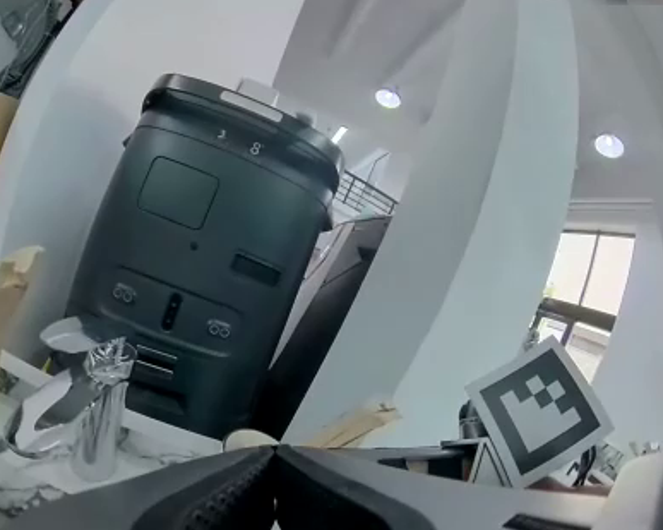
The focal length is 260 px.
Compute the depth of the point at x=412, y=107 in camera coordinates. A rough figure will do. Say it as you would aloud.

Two hundred fourteen inches.

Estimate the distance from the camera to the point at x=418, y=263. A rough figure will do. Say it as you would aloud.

Sixteen inches.

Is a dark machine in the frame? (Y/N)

Y.

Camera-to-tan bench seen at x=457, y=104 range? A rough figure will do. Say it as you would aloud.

No tan bench visible.

